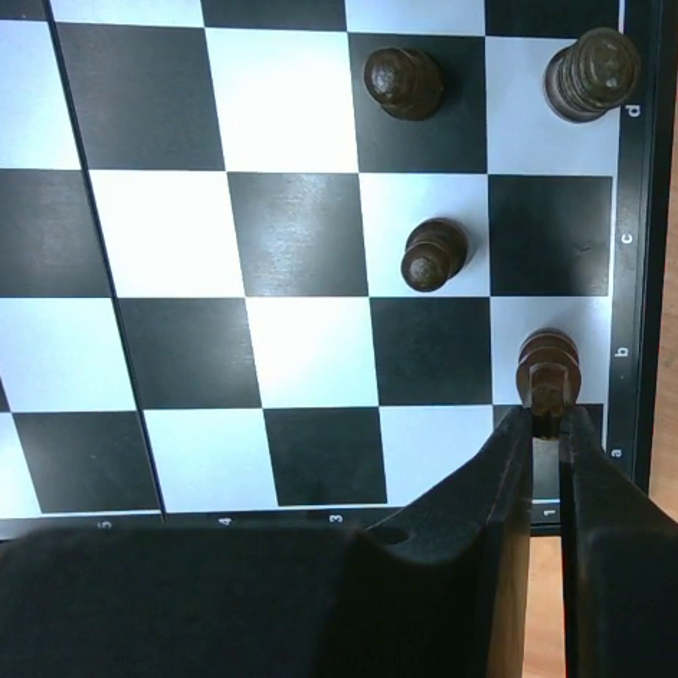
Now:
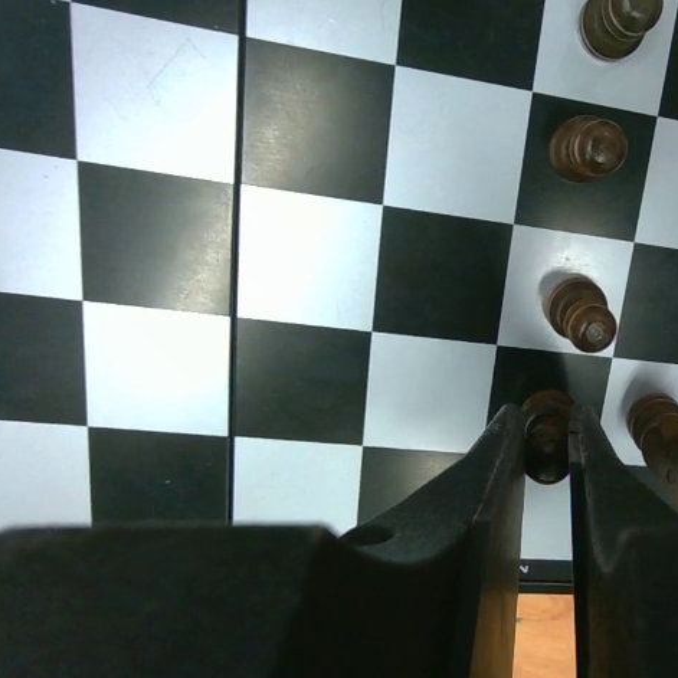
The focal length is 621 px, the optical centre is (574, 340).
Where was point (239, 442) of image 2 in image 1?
[148, 415]
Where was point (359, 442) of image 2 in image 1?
[258, 405]
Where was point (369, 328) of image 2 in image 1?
[241, 294]
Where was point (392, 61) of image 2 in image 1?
[200, 23]
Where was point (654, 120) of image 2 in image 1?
[482, 41]
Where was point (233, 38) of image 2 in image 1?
[43, 25]
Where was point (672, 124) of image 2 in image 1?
[503, 42]
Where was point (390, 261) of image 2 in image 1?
[246, 226]
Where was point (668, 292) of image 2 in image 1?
[536, 222]
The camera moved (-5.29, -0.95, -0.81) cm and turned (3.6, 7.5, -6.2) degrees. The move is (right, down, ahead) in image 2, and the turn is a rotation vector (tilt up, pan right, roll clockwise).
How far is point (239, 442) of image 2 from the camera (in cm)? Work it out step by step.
Same point in image 1: (148, 415)
Lens distortion: small
Corrected for the turn = (148, 415) rotated by (-3.6, -7.5, 6.2) degrees = (3, 408)
Disparity in x = 3 − 239 = -236 px
Pixels from centre = 3 − 574 = -571 px
Depth = (focal length × move right − pixels from centre × move ahead) ÷ disparity = (621 × (-5.29) − (-571) × (-0.81)) ÷ (-236) = (-3285.09 − 462.51) ÷ (-236) = -3747.6 ÷ (-236) = 15.9 cm
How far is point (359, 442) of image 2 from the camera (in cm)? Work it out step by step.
Same point in image 1: (258, 405)
Lens distortion: small
Corrected for the turn = (258, 405) rotated by (-3.6, -7.5, 6.2) degrees = (137, 409)
Disparity in x = 137 − 359 = -222 px
Pixels from centre = 137 − 574 = -437 px
Depth = (focal length × move right − pixels from centre × move ahead) ÷ disparity = (621 × (-5.29) − (-437) × (-0.81)) ÷ (-222) = (-3285.09 − 353.97) ÷ (-222) = -3639.06 ÷ (-222) = 16.4 cm
